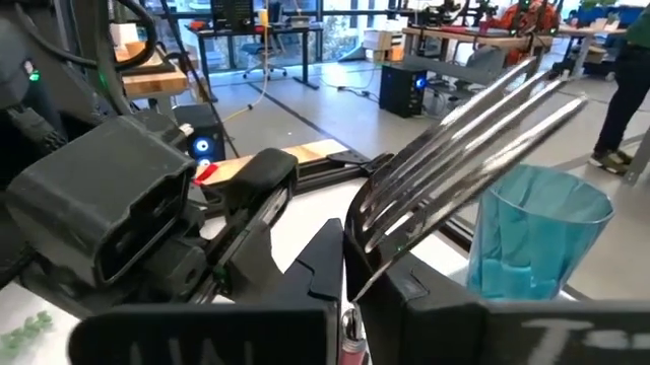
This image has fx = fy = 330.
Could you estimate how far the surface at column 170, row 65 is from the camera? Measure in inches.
About 50.8 in.

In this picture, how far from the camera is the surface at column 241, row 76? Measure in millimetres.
That's 4224 mm.

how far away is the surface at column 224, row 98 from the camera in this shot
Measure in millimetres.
Its depth is about 3682 mm.

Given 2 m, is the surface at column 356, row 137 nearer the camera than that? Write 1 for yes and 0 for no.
0

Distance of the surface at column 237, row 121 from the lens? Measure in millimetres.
Maybe 3096 mm.

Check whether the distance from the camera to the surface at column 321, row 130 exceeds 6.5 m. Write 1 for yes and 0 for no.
0

